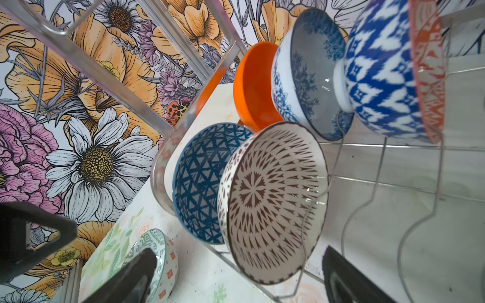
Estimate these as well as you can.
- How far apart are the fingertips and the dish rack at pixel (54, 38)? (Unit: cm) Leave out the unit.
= 19.3
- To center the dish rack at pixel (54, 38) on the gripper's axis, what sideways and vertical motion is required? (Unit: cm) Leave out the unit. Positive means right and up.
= -13.3, 10.7
